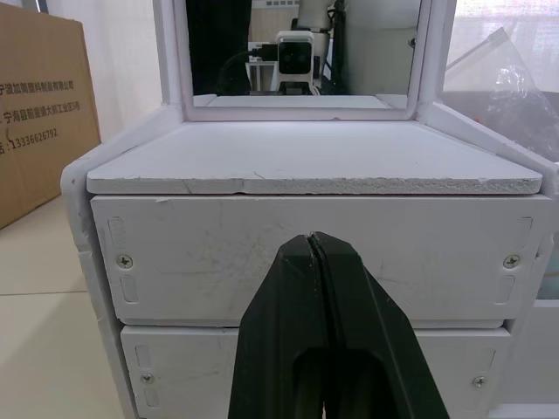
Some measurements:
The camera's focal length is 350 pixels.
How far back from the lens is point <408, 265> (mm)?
About 117 millimetres.
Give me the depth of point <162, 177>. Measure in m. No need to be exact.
About 0.11 metres.
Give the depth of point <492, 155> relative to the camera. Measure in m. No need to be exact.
About 0.13 metres.
